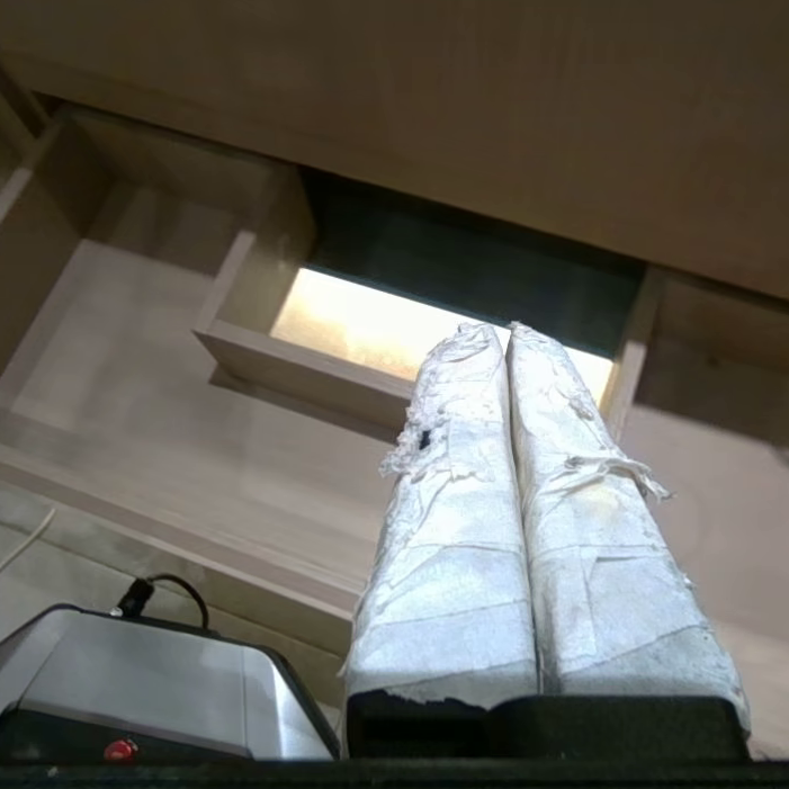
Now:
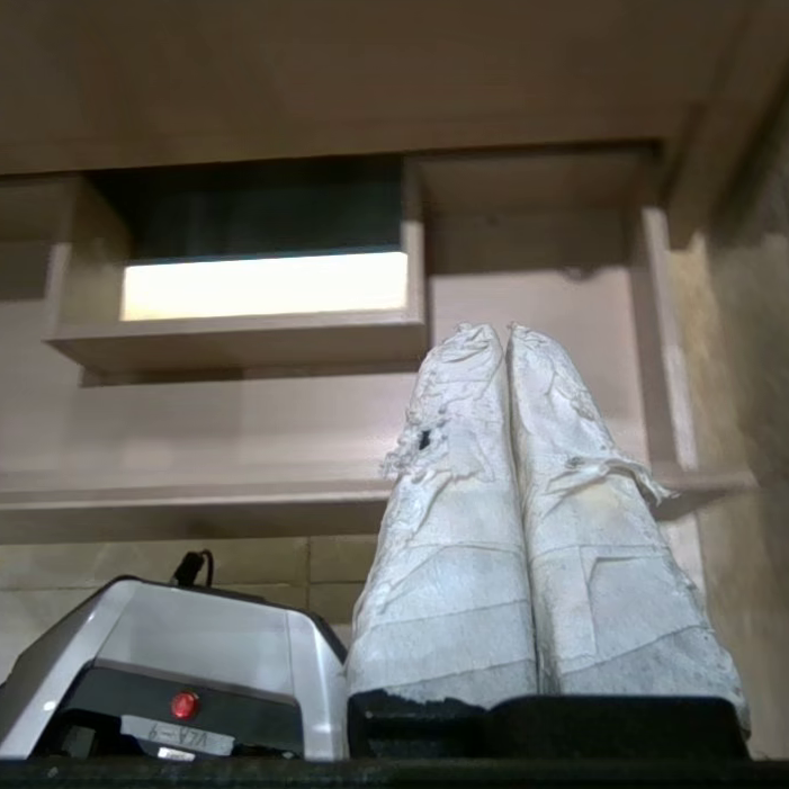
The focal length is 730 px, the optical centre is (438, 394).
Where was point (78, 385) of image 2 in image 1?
[208, 380]
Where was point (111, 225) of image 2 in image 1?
[302, 224]
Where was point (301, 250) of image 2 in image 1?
[486, 314]
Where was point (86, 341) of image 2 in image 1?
[232, 345]
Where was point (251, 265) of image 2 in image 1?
[428, 312]
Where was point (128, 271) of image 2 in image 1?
[301, 274]
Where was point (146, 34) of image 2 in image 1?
[446, 55]
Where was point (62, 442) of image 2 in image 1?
[171, 435]
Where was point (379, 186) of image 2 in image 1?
[593, 274]
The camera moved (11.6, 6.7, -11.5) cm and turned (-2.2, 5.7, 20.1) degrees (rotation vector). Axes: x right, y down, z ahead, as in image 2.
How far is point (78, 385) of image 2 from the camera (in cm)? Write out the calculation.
Same point in image 1: (208, 380)
Lens distortion: small
With the camera's turn undone = (208, 380) rotated by (2.2, -5.7, -20.1) degrees = (132, 447)
Parallax in y = 447 - 385 = 62 px
Pixels from centre = 447 - 394 = 53 px
Depth = (focal length * move down - pixels from centre * move ahead) / parallax = (730 * 6.7 - 53 * (-11.5)) / 62 = (4891 - (-609.5)) / 62 = 5500.5 / 62 = 88.7 cm
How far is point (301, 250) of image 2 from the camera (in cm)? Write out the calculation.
Same point in image 1: (486, 314)
Lens distortion: small
With the camera's turn undone = (486, 314) rotated by (2.2, -5.7, -20.1) degrees = (379, 287)
Parallax in x = 379 - 301 = 78 px
Pixels from centre = 379 - 438 = -59 px
Depth = (focal length * move right - pixels from centre * move ahead) / parallax = (730 * 11.6 - (-59) * (-11.5)) / 78 = (8468 - 678.5) / 78 = 7789.5 / 78 = 99.9 cm
